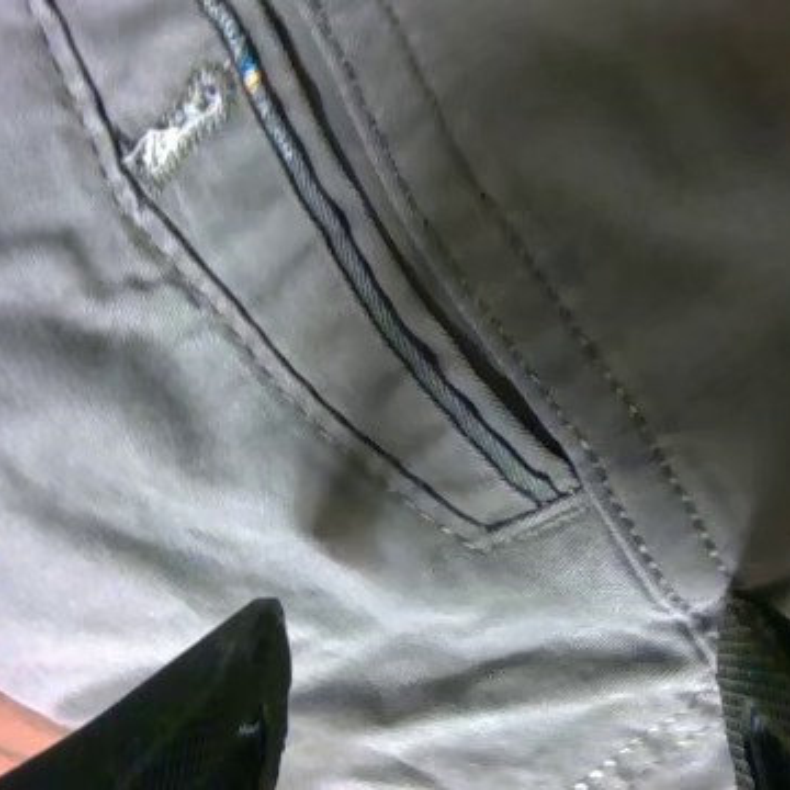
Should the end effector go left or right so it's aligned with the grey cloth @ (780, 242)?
Right.
